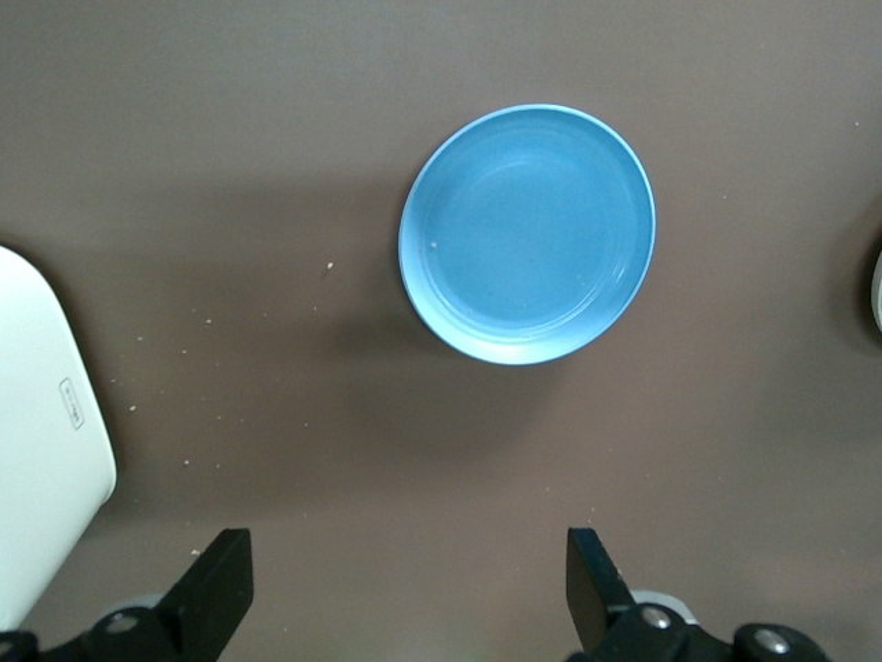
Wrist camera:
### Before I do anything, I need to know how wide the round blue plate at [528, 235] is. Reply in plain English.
Just about 20 centimeters.

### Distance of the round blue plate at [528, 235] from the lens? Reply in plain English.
42 centimeters from the camera.

